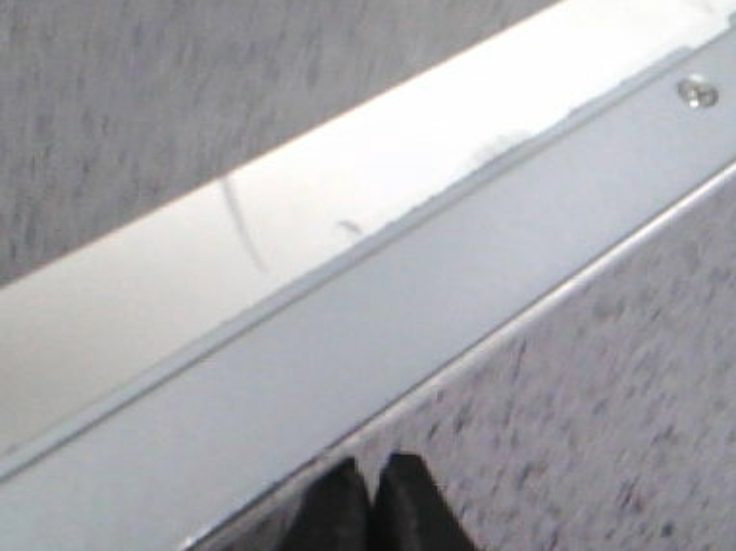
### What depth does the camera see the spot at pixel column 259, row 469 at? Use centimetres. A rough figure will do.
It's 13 centimetres away.

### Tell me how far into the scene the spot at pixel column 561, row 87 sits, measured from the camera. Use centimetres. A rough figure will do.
About 18 centimetres from the camera.

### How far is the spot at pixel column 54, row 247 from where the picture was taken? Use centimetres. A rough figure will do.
Maybe 17 centimetres.

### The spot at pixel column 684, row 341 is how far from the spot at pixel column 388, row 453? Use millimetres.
About 74 millimetres, straight-line.

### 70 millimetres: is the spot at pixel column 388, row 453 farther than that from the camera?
Yes

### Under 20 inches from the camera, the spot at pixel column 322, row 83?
Yes

